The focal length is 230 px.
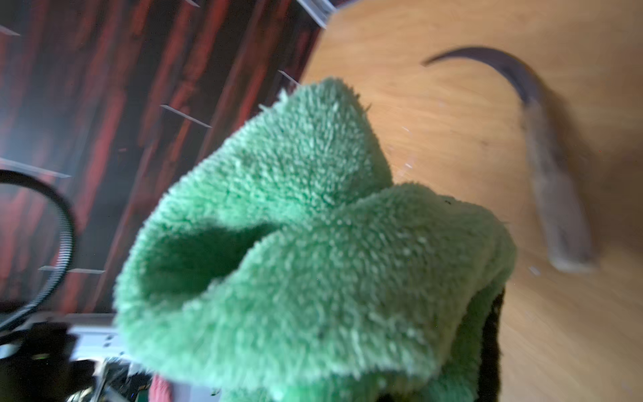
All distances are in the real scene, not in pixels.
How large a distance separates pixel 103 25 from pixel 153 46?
81 mm

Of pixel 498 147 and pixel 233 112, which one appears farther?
pixel 233 112

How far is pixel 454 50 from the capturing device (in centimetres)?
29.2

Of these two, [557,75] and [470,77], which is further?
[470,77]

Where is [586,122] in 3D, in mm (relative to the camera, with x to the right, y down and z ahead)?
(213, -58, 182)

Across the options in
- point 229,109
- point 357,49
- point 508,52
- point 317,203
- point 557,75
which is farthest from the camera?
point 229,109

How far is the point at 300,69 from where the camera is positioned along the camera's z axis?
699 millimetres

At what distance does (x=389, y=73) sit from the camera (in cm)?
37.3

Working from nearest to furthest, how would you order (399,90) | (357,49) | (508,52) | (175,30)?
(508,52)
(399,90)
(357,49)
(175,30)

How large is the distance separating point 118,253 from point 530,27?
3.037 feet

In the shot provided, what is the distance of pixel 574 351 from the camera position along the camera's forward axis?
0.154 meters

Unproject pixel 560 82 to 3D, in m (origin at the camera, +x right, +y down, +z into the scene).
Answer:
(0.212, -0.098, 0.201)

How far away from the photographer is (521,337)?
0.174 meters

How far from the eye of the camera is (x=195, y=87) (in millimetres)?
577

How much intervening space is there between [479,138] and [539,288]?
0.461 ft

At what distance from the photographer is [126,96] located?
1.692ft

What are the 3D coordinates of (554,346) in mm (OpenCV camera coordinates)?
(165, 98, 160)

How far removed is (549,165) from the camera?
0.176 metres

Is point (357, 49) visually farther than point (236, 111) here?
No

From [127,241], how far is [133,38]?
47.1cm

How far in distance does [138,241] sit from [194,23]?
0.673 meters

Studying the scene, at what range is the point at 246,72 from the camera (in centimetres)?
62.6

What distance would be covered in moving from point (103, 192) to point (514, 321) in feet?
2.634
